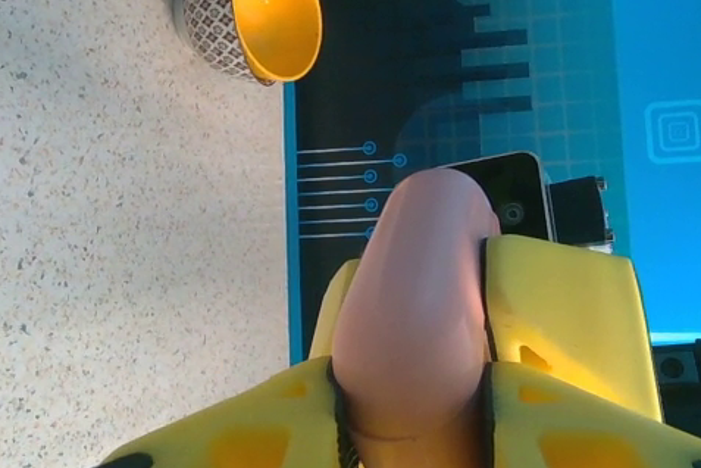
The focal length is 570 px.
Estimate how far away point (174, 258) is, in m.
0.43
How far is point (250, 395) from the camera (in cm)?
7.8
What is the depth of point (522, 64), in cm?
72.6
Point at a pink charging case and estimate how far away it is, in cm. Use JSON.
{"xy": [418, 318], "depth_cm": 7.6}
